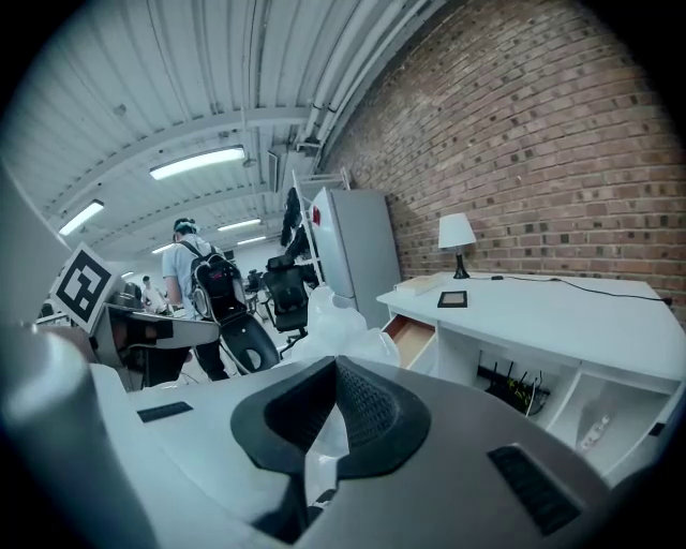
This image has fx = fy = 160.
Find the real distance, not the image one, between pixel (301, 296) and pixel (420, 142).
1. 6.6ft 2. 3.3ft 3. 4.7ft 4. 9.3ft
1.
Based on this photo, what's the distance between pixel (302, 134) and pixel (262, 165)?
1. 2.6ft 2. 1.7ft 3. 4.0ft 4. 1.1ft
3.
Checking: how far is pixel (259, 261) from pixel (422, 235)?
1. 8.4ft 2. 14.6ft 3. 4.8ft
2.
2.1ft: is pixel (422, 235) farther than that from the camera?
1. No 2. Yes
2.
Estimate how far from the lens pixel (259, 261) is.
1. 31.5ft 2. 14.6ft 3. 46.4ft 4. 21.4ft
2.
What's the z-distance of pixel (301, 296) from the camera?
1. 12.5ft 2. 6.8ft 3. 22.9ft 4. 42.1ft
2.
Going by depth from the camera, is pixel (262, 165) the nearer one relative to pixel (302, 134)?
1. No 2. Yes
1.
